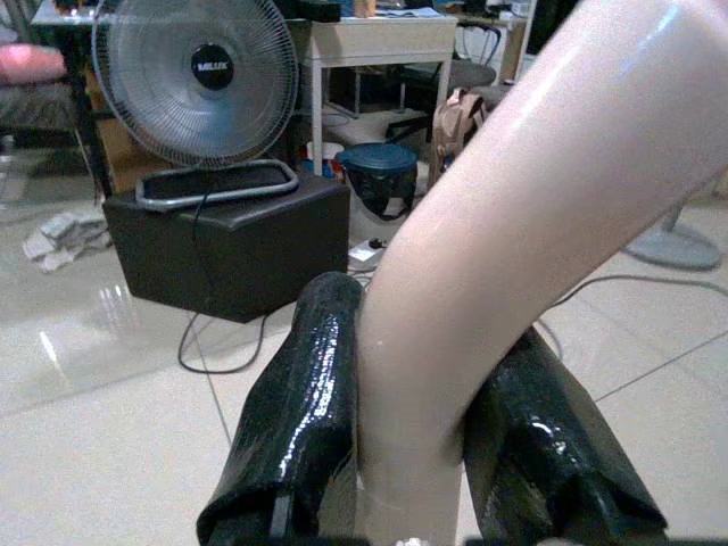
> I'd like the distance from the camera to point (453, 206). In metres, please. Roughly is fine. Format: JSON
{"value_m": 0.06}
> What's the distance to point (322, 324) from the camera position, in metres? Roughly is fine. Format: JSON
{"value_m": 0.07}
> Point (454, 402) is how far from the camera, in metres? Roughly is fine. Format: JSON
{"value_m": 0.07}
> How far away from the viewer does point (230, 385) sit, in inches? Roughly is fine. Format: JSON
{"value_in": 40}
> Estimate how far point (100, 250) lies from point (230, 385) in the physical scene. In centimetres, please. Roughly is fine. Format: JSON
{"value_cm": 73}
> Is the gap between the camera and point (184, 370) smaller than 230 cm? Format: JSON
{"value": true}
